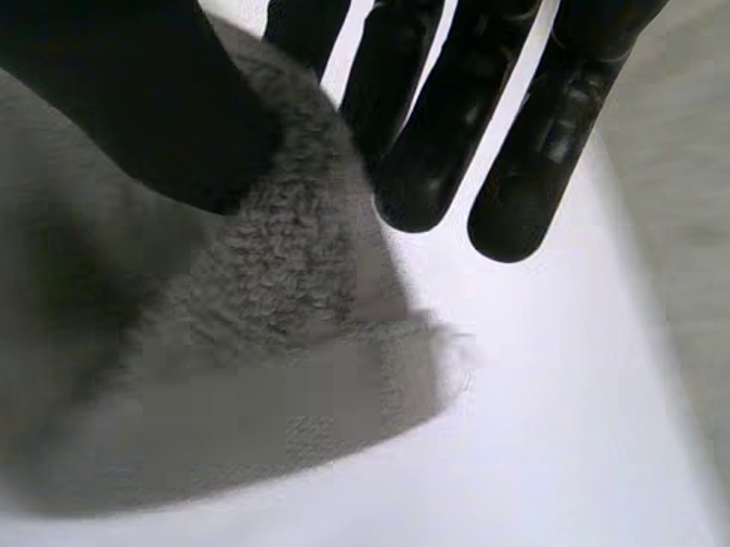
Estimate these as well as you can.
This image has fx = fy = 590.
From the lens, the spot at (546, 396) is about 439 mm away.
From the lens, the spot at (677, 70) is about 587 mm away.
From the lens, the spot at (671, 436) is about 577 mm away.
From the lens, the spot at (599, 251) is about 575 mm away.
